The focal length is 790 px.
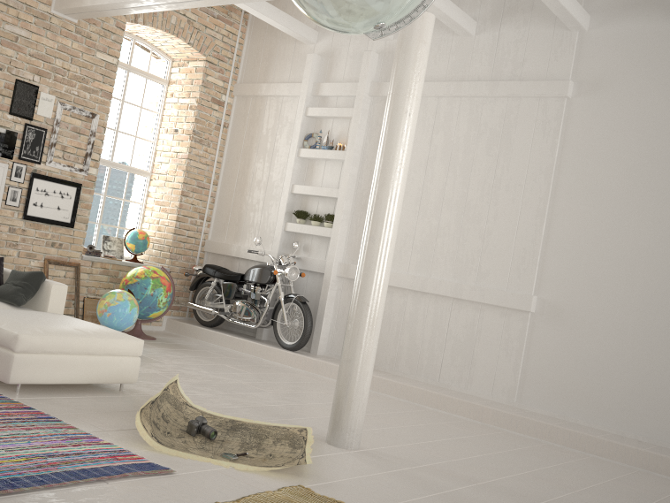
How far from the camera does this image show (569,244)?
8.27 m

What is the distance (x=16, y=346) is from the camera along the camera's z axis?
4.99m

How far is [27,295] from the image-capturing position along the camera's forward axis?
634 centimetres

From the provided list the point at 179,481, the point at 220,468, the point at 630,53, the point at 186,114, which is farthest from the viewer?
the point at 186,114

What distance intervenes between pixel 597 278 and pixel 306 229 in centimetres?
347

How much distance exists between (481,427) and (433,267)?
200 cm

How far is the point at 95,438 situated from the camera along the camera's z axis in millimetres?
4416

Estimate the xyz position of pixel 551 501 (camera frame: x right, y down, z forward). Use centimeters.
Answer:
(136, 159, 526)

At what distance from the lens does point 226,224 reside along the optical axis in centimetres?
1081

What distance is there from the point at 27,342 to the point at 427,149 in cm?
551

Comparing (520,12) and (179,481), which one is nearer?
(179,481)

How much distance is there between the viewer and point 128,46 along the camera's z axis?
10174 millimetres

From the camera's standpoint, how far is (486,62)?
8981 mm

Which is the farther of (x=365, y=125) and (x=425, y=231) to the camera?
(x=365, y=125)

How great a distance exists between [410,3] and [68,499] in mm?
2485

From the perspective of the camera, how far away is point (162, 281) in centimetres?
921

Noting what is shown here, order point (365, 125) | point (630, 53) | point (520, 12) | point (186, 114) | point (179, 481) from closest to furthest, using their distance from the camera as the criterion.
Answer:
point (179, 481) → point (630, 53) → point (520, 12) → point (365, 125) → point (186, 114)

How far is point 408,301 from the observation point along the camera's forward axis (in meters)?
9.15

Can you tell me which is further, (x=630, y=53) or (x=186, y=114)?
(x=186, y=114)

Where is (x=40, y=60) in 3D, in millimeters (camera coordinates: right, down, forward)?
(-3245, -2110, 8341)

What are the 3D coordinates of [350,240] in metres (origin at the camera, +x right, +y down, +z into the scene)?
(0.18, -0.13, 9.67)

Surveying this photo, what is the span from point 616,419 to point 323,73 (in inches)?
210

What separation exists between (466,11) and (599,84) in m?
1.80
